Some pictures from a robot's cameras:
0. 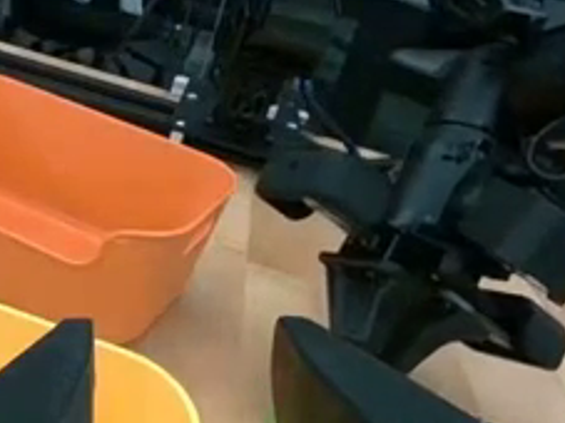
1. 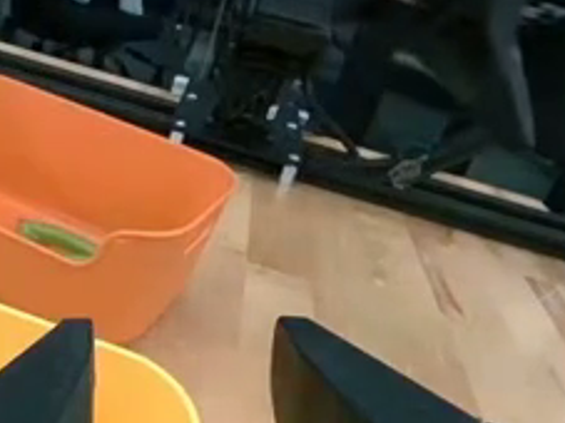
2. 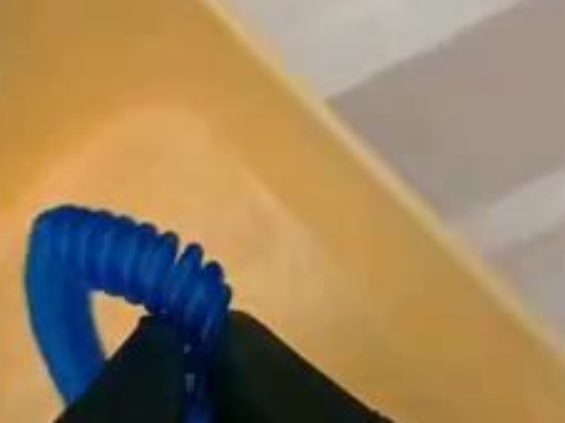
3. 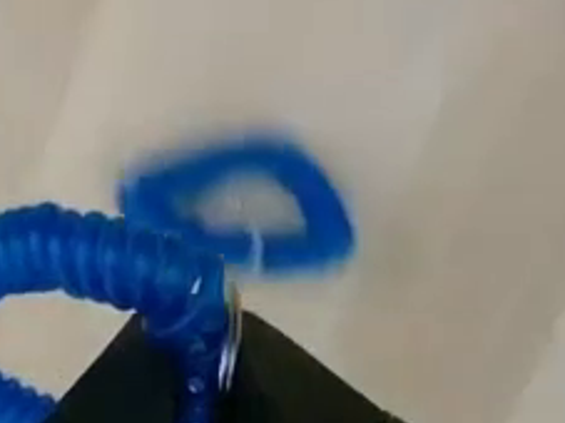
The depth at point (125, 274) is 9.9 cm.
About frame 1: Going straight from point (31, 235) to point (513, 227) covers 47.8 cm.
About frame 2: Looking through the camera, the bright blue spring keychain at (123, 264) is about 10.5 cm away.
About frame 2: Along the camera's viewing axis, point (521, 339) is 17.2 cm out.
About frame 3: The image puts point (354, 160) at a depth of 22.2 cm.
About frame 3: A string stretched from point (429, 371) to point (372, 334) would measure 1.7 cm.
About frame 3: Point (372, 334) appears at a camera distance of 22.5 cm.
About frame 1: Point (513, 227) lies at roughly 80.8 cm from the camera.
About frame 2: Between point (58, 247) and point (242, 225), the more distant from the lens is point (242, 225).
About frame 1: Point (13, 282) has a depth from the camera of 41.8 cm.
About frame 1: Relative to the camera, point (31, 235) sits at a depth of 49.9 cm.
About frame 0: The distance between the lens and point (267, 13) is 68.1 cm.
